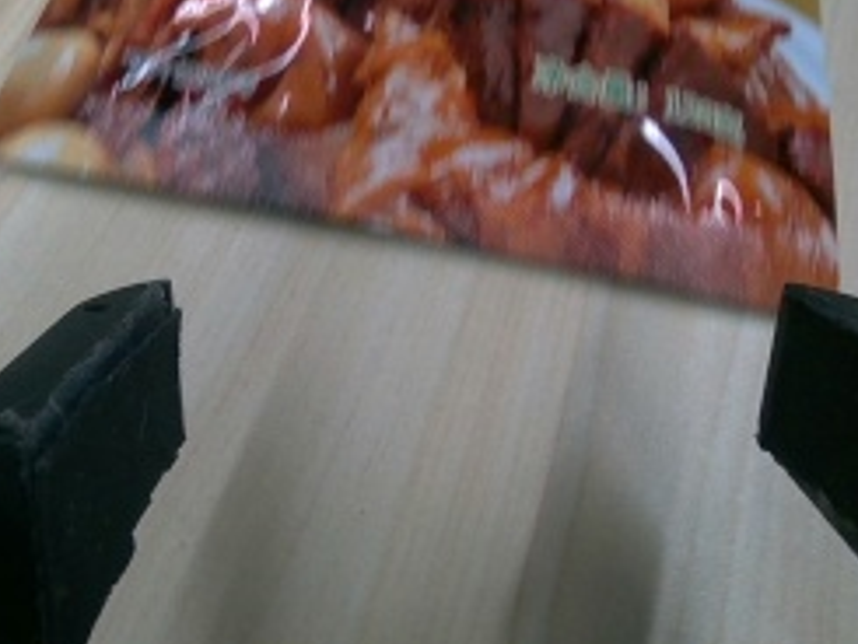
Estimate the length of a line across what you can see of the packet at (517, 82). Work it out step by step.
Physical size ≈ 17.2 cm
Opposite edges: (8, 82), (824, 82)
Size in the image = 824 − 8 = 816 px
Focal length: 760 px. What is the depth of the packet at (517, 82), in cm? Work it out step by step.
Depth = focal length × physical size / size in the image = 760 × 17.2 / 816 = 16.0 cm
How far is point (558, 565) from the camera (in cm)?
11.8
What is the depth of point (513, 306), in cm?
13.7
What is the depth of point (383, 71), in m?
0.156
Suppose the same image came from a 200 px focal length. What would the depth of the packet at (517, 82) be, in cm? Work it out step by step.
Depth = focal length × physical size / size in the image = 200 × 17.2 / 816 = 4.2 cm
